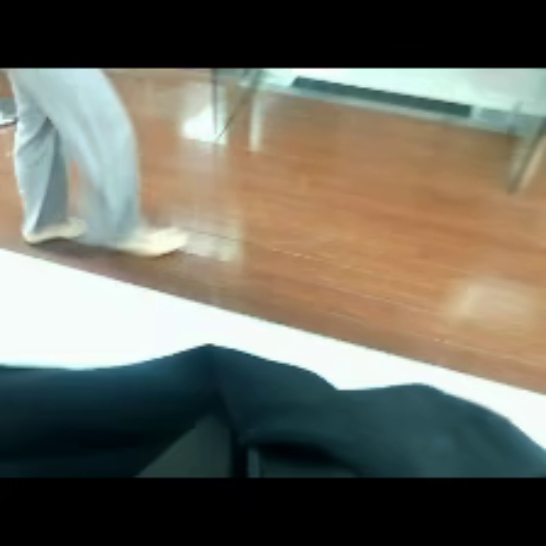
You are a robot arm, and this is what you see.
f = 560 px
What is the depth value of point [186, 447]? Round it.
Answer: around 15 centimetres
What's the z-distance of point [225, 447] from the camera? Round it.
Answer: around 15 centimetres
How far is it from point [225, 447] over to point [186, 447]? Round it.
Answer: around 1 centimetre
